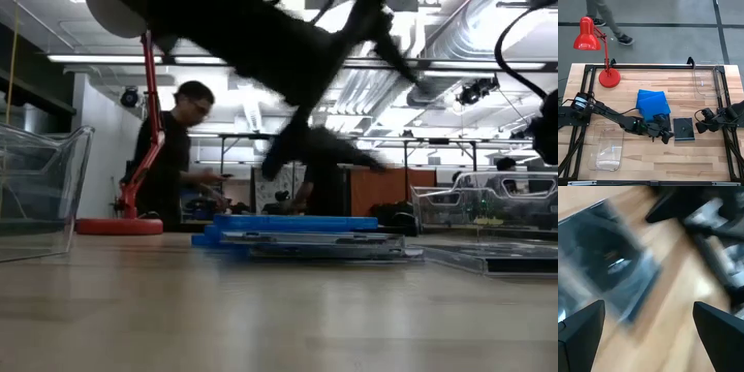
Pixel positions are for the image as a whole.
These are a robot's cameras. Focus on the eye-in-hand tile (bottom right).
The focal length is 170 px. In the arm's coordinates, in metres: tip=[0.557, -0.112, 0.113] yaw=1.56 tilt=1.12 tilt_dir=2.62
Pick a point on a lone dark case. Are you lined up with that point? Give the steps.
Lone dark case: at (610, 258)
Where the gripper would land if lowered straight down: (580, 335)
Offset right in the picture ≈ 0.021 m
Offset up in the picture ≈ 0.106 m
Picture right, in the arm's axes = (cos(yaw), sin(yaw)) = (cos(1.56), sin(1.56)) = (0.011, 1.000)
Picture up, in the arm's axes = (-sin(yaw), cos(yaw)) = (-1.000, 0.011)
Move = offset right × picture right + offset up × picture up = 0.021 × (0.011, 1.000) + 0.106 × (-1.000, 0.011) = (-0.106, 0.022) m
Goal = tip + move = (0.557, -0.112) + (-0.106, 0.022) = (0.451, -0.090) m
Distance to move = √((-0.106)² + 0.022²) = 0.108 m
Lined up (within 0.02 m)? 0.108 ≥ 0.02, so no
